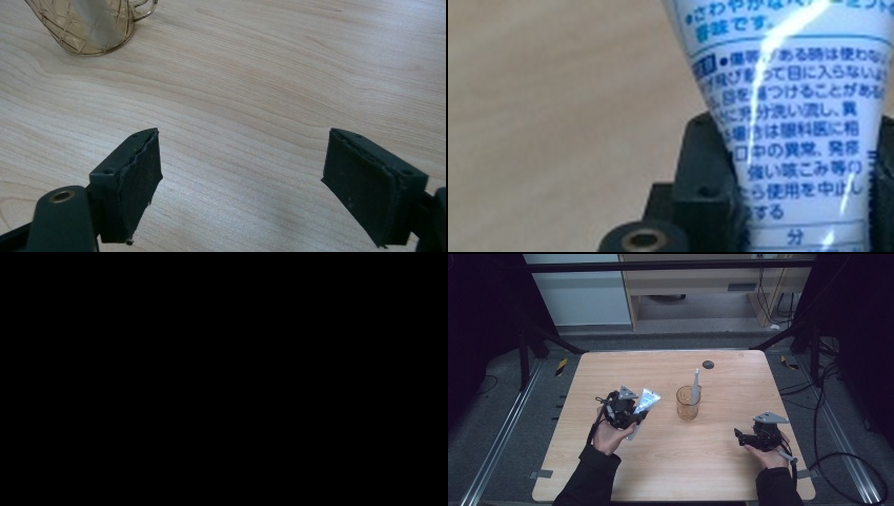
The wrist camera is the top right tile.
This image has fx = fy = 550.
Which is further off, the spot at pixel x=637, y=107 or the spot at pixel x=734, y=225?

the spot at pixel x=637, y=107

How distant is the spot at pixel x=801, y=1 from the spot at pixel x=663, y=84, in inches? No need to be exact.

approximately 7 inches

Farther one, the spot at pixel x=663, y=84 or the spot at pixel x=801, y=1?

the spot at pixel x=663, y=84

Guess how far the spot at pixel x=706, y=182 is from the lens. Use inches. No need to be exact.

approximately 3 inches

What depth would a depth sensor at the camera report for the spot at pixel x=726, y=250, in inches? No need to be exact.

approximately 3 inches

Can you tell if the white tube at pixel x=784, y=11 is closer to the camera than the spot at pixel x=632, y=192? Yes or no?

yes

